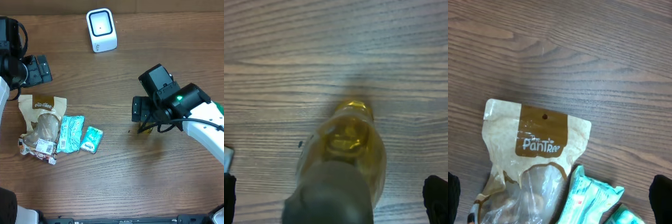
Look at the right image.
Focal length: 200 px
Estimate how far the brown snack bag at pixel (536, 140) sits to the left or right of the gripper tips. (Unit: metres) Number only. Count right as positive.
-0.019
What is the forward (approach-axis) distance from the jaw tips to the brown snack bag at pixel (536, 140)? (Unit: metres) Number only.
0.140
